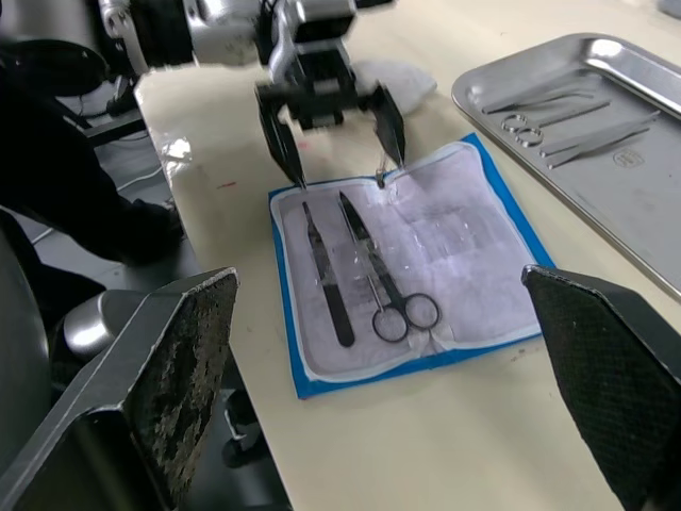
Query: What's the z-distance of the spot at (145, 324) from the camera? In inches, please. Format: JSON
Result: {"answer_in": 2.6}
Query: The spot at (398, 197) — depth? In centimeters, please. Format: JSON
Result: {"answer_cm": 32.8}
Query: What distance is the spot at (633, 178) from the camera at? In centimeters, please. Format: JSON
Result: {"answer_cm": 33.3}
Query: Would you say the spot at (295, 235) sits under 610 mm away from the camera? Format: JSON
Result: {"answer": true}
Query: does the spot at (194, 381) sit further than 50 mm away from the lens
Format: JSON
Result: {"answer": true}
